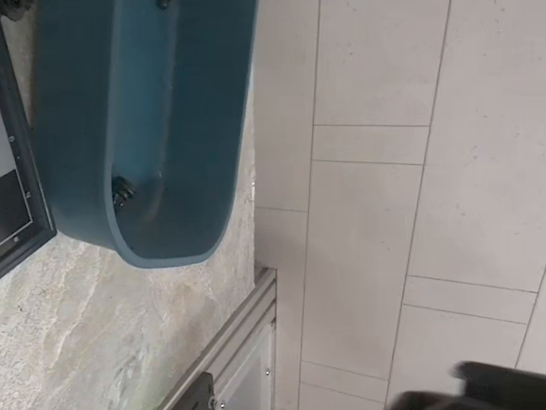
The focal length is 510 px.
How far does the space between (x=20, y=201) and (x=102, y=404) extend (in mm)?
184

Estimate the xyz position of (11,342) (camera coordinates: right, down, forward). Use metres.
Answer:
(-0.157, 0.074, 0.277)

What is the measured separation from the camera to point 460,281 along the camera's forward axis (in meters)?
0.665

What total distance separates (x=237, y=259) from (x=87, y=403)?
0.917 feet

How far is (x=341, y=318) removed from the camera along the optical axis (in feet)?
2.396

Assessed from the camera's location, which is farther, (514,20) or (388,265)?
(388,265)

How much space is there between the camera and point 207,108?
1.351 ft

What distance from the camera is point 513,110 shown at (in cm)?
59.9

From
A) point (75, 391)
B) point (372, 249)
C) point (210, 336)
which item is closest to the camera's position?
point (75, 391)

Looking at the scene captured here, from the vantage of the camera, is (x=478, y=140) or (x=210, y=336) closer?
(x=210, y=336)

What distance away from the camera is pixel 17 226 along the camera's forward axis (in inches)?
10.08

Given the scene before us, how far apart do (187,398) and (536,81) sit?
0.434 metres

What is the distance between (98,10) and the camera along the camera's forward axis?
0.258 m

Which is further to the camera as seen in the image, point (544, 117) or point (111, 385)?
point (544, 117)

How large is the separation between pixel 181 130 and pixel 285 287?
1.235 feet

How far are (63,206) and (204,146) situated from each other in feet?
0.501

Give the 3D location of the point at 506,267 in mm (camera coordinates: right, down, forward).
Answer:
(252, 73, 643)

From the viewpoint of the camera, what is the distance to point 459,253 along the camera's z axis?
654 mm

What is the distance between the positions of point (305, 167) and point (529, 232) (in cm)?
24.7

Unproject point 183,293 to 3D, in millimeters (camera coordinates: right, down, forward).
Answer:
(-86, 80, 483)

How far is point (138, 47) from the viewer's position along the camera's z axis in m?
0.382

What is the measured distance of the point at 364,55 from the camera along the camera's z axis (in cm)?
62.5

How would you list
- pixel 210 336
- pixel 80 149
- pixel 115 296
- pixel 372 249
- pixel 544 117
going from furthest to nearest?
pixel 372 249 → pixel 544 117 → pixel 210 336 → pixel 115 296 → pixel 80 149
